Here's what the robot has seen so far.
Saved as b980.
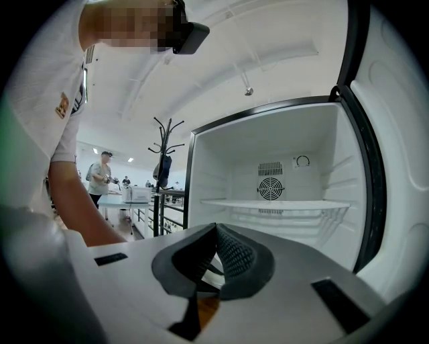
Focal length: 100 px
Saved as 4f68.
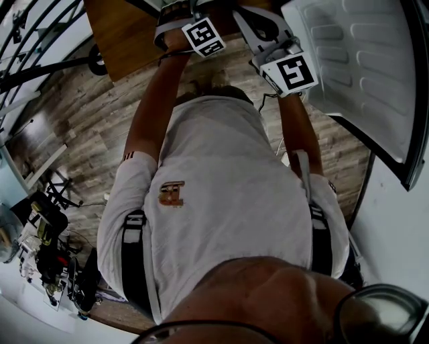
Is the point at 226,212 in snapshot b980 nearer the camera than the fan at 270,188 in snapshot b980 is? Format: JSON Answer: {"result": false}
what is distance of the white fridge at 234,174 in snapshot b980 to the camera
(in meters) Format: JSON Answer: {"result_m": 0.47}
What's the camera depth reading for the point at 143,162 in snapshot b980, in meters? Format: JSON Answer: {"result_m": 5.66}
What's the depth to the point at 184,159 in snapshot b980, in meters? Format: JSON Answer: {"result_m": 6.12}
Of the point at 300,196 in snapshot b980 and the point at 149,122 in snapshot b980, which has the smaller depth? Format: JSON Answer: {"result": "point at 300,196 in snapshot b980"}
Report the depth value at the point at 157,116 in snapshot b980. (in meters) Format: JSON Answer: {"result_m": 3.58}
